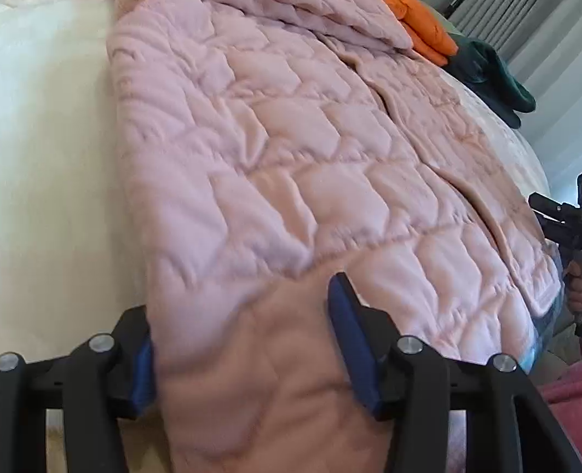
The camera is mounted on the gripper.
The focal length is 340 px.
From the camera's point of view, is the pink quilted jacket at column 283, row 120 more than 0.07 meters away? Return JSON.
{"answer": true}
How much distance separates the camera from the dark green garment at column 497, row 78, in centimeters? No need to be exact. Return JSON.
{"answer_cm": 58}
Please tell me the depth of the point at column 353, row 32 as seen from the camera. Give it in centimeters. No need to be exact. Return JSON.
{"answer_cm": 31}
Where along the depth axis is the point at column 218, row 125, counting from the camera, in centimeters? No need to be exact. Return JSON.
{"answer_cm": 14}
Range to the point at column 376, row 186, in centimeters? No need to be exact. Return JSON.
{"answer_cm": 18}
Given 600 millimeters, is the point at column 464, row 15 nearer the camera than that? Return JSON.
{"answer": false}
